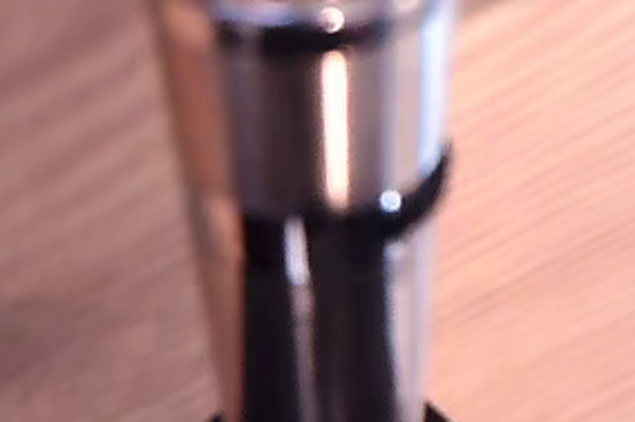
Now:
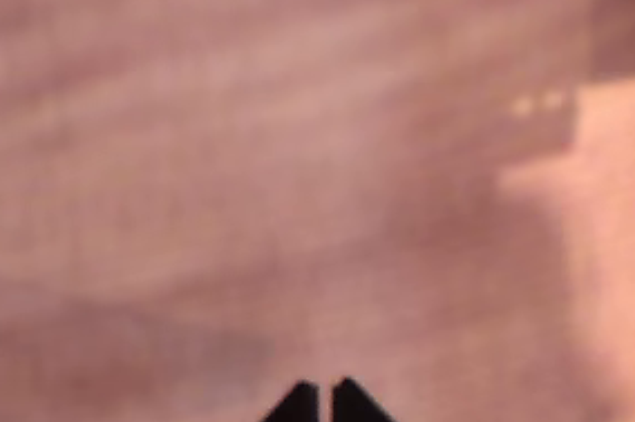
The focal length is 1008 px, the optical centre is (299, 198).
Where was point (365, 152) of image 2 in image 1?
out of view
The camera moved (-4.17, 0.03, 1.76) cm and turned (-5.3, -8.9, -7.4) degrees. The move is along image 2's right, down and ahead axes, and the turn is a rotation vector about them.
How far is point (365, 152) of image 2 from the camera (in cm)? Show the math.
Match in image 1: out of view, so can't triangulate
Depth by eye ~ 13.4 cm
